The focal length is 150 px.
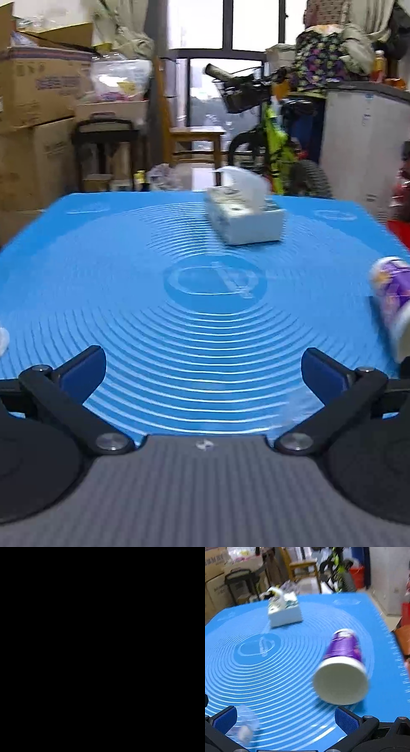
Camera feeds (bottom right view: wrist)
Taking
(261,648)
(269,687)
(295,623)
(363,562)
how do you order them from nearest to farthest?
(269,687) < (261,648) < (295,623) < (363,562)

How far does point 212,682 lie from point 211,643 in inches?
7.63

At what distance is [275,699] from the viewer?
25.3 cm

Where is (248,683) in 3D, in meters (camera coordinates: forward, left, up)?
(0.289, 0.115, -0.066)

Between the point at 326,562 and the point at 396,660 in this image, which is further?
the point at 326,562

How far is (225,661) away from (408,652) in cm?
64.7

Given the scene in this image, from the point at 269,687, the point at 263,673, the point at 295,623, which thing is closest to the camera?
the point at 269,687

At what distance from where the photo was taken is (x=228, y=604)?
930 mm

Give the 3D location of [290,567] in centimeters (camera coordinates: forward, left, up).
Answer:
(173.0, 17.9, 100.4)

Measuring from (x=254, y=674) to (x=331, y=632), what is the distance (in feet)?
0.679

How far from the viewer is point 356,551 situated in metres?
1.732

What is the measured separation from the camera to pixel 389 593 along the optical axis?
1201 millimetres

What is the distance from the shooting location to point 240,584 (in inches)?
40.86

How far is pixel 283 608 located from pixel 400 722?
395 mm

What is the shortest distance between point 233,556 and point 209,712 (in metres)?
0.893

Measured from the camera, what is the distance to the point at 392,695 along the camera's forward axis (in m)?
0.227

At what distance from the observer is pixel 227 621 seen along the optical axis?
1.819 feet

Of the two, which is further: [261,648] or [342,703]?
[261,648]

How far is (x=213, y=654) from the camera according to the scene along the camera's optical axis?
393mm

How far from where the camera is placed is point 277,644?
37.7cm

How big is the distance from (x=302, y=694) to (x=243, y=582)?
44.79 inches

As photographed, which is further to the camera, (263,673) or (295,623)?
(295,623)

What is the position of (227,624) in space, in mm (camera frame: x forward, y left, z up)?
(533, 294, 101)
